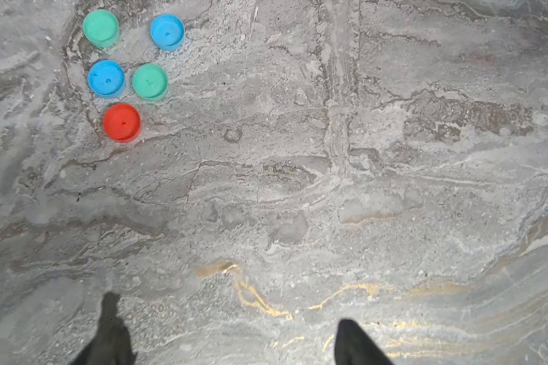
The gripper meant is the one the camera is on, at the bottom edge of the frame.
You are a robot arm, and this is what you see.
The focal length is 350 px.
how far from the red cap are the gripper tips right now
about 186 mm
